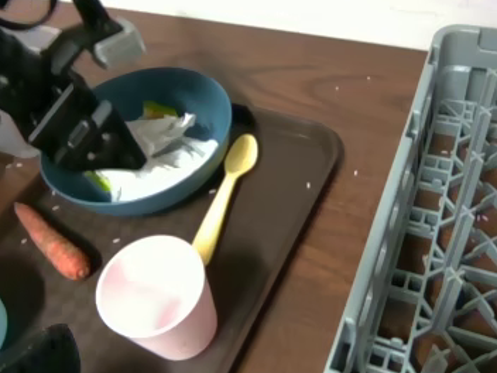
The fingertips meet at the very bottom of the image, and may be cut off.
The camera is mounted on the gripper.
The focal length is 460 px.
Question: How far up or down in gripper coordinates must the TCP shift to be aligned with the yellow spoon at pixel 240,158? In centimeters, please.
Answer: 9.6 centimeters down

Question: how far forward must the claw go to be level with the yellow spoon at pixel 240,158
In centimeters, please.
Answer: 38.3 centimeters

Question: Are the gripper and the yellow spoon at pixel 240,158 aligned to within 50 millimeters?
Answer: nope

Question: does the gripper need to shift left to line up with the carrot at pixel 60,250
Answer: yep

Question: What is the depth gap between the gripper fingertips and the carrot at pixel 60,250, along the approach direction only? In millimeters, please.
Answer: 282 millimeters

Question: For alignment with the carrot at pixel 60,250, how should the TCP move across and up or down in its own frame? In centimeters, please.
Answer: 21.5 centimeters left / 14.8 centimeters down

